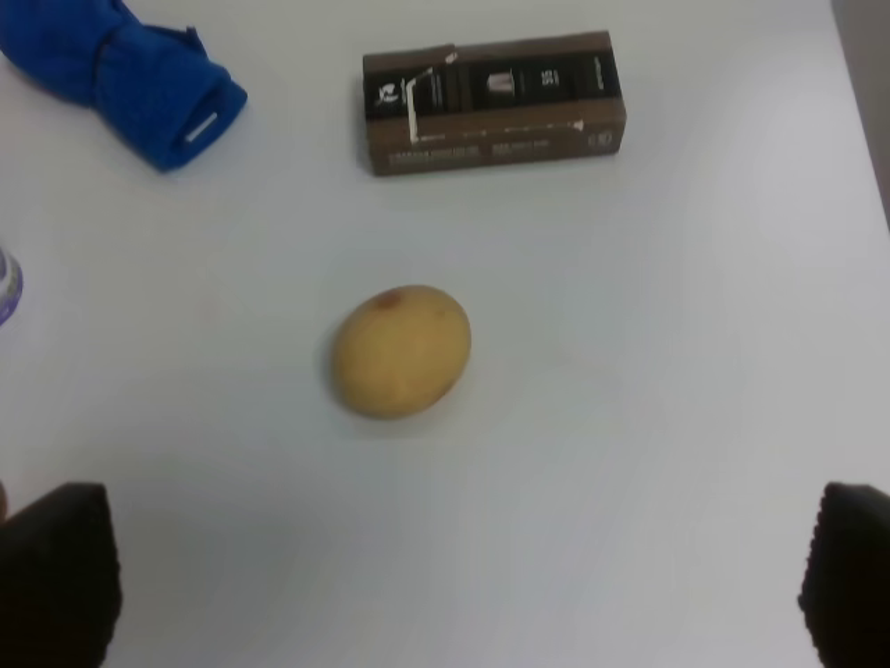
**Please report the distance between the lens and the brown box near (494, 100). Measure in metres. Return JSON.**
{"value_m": 0.474}

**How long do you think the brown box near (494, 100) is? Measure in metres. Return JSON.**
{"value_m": 0.144}

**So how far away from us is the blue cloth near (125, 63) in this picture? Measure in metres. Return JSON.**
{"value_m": 0.485}

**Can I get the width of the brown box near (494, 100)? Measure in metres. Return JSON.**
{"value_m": 0.068}

